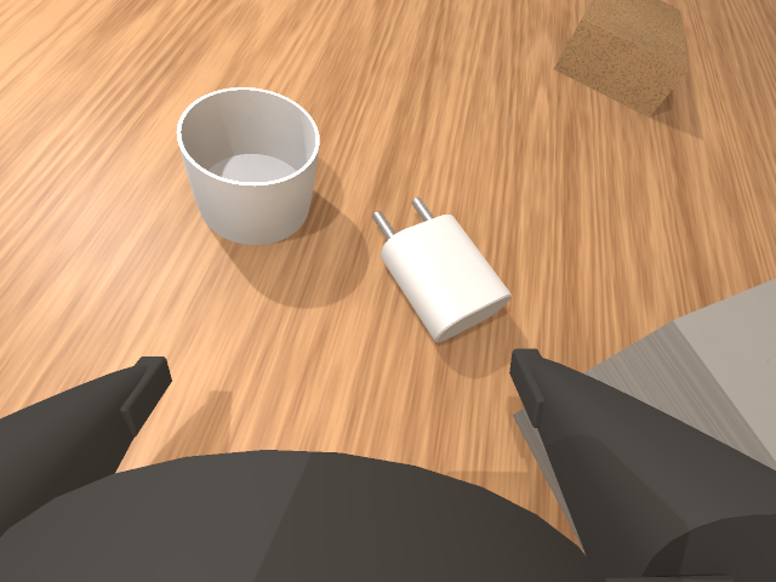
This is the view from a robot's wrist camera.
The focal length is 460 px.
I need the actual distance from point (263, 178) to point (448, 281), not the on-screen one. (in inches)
3.4
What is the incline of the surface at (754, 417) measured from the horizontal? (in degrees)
0
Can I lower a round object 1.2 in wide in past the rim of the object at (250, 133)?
yes
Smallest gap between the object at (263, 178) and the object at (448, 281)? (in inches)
1.0
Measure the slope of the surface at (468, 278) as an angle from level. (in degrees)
0
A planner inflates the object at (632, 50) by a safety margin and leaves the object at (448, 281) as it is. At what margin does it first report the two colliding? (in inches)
6.1
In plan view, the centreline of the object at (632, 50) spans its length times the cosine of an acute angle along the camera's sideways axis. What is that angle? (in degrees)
62
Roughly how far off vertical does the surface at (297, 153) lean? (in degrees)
3
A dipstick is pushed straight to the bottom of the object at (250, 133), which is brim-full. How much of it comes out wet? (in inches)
1.2
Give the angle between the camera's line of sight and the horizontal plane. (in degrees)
58
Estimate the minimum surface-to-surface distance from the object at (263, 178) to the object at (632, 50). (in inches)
7.1
